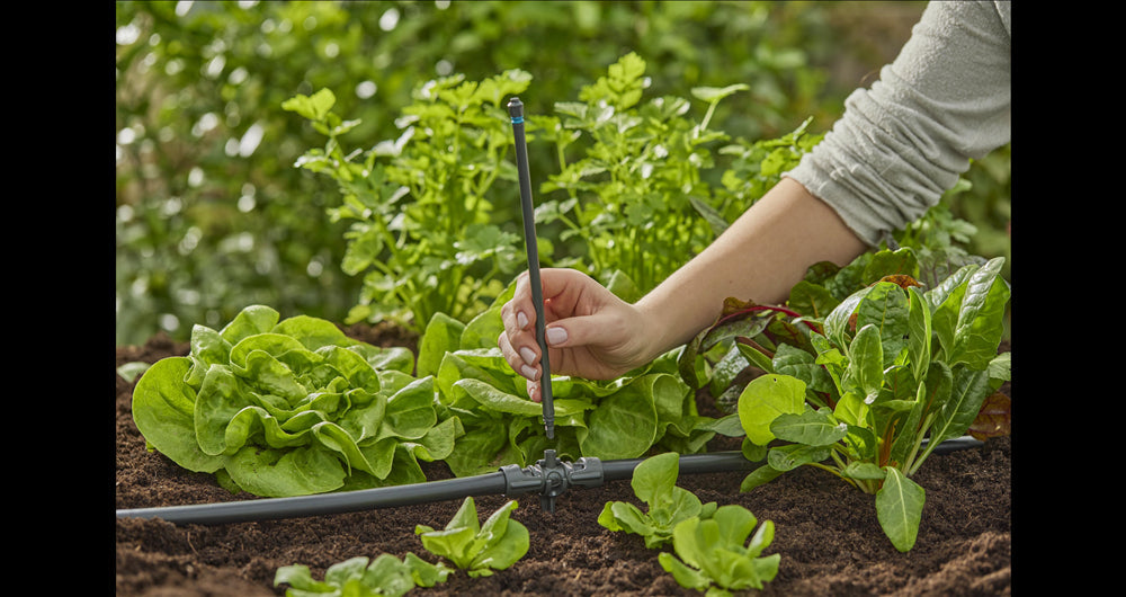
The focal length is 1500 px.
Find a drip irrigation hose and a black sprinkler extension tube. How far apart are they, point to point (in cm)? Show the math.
Drip irrigation hose: at (441, 491), depth ≈ 105.0 cm
Black sprinkler extension tube: at (532, 259), depth ≈ 105.2 cm
Offset in the image plane ≈ 17.5 cm
Depth offset = 105.2 - 105.0 = 0.2 cm
Straight-line distance = √(offset in the image plane² + depth offset²) = √(17.5² + 0.2²) = 17.5 cm
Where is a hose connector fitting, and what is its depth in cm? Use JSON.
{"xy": [551, 478], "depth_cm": 106.8}
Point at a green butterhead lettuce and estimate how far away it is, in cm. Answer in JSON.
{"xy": [291, 409], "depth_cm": 112.8}
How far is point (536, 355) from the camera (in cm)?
107.6
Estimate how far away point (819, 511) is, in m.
1.078
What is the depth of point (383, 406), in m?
1.136
